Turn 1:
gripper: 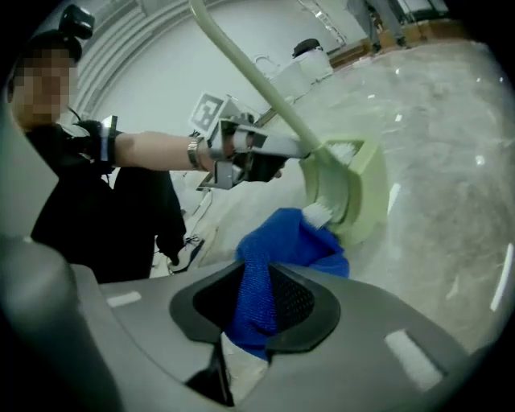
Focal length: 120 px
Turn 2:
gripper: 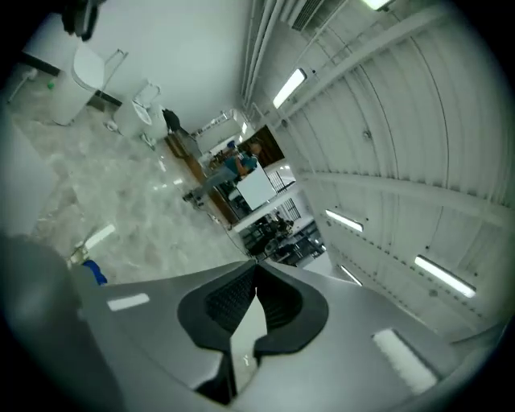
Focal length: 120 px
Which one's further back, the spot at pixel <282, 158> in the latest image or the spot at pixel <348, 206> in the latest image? The spot at pixel <282, 158> in the latest image
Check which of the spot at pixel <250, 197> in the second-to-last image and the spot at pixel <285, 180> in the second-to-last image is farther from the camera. The spot at pixel <250, 197> in the second-to-last image
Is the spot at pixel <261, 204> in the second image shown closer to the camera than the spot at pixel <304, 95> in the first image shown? No
